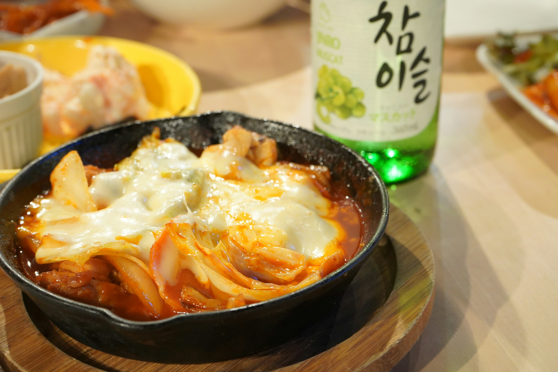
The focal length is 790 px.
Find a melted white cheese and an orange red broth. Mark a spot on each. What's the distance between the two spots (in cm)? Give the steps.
Melted white cheese: pixel (181, 190), depth ≈ 32.4 cm
Orange red broth: pixel (185, 276), depth ≈ 29.8 cm
Gap in the image plane ≈ 3.3 cm
Depth gap = 32.4 - 29.8 = 2.6 cm
Total distance = √(gap in the image plane² + depth gap²) = √(3.3² + 2.6²) = 4.2 cm
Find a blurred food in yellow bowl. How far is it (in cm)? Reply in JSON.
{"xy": [92, 95], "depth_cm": 48.4}
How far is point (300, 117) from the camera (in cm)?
52.4
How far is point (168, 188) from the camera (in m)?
0.33
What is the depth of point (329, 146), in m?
0.36
